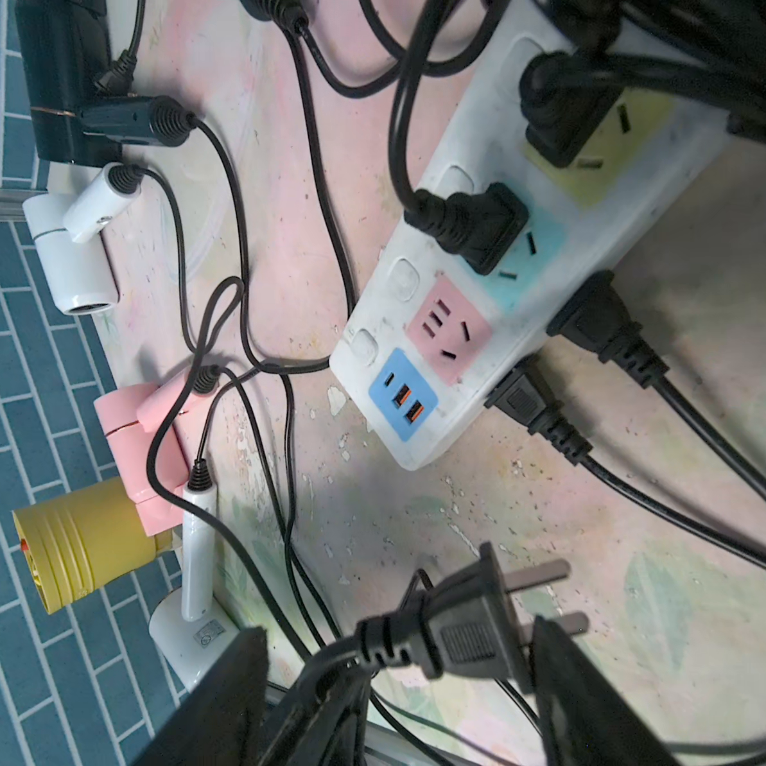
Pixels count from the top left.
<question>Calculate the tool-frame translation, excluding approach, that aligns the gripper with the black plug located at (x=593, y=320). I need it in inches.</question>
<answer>In the tool frame, pointing the fingers straight at the black plug located at (x=593, y=320) calls for a shift of 2.9 inches right and 1.6 inches up.</answer>
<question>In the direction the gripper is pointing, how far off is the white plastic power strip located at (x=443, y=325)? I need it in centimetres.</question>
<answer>About 12.1 centimetres along the axis.</answer>
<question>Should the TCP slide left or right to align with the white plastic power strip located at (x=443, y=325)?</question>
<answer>Right, as far as I can tell.</answer>
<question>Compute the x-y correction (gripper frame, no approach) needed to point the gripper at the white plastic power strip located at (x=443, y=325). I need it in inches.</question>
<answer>The sideways and vertical offset from the gripper's axis to the white plastic power strip located at (x=443, y=325) is 1.0 inches right and 1.1 inches up.</answer>
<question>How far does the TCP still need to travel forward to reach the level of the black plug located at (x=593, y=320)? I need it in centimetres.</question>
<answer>Around 8.9 centimetres forward.</answer>
